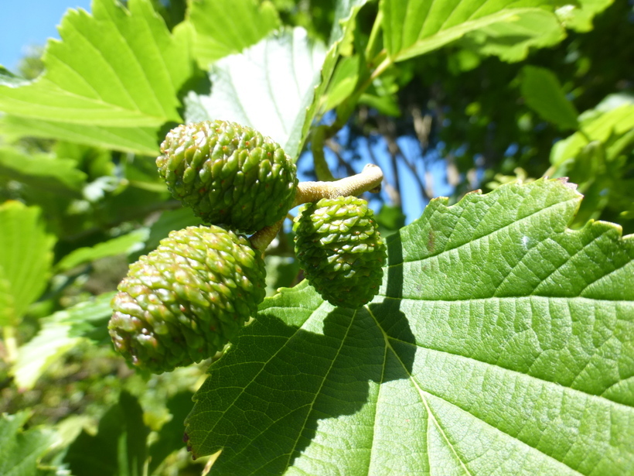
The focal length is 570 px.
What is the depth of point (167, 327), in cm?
6.8
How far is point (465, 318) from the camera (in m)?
0.082
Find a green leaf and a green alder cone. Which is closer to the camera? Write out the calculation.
Green leaf: at (264, 88), depth: about 12.3 cm
Green alder cone: at (187, 298), depth: about 6.9 cm
Compare the depths: 6.9 < 12.3
Closer to the camera: green alder cone
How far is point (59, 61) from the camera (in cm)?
11.0
